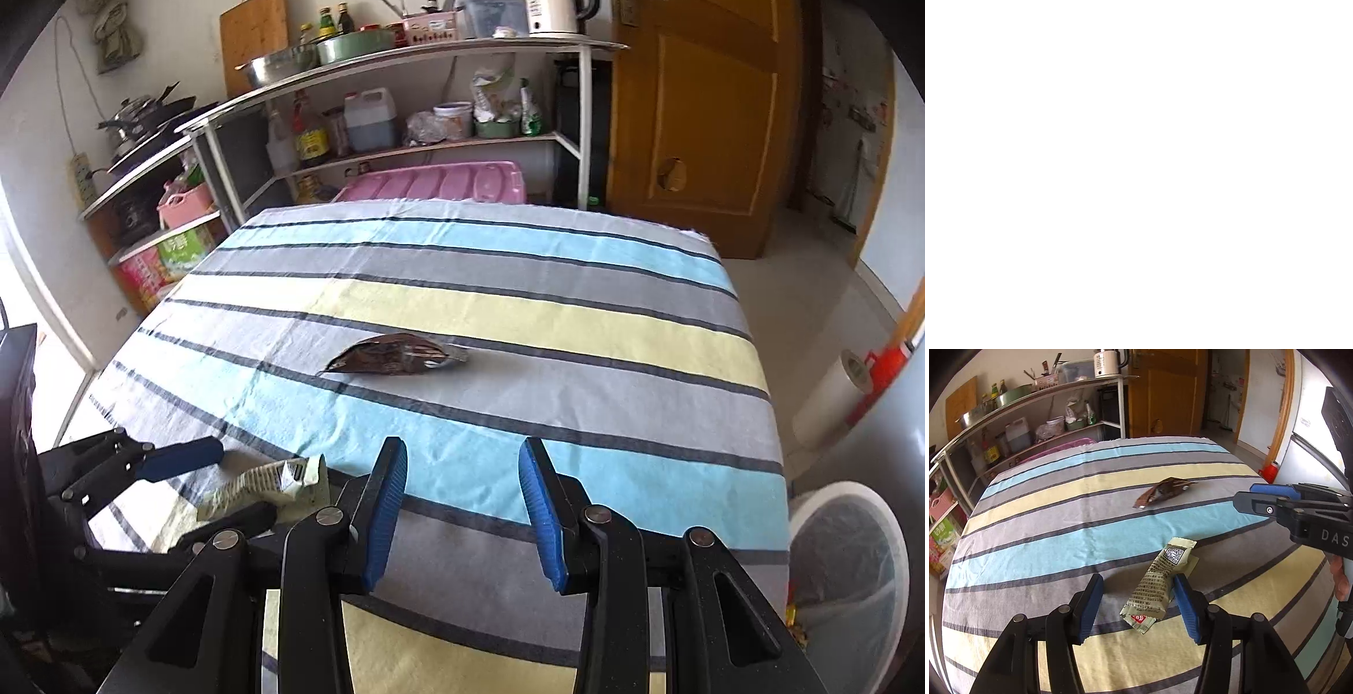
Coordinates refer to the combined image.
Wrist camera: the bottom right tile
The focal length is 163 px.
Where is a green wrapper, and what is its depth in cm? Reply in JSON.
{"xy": [1159, 582], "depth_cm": 10.8}
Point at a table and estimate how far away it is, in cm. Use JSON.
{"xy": [1034, 550], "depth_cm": 14.3}
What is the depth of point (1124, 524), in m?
0.163
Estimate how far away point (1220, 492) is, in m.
0.201
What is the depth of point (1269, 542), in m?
0.146
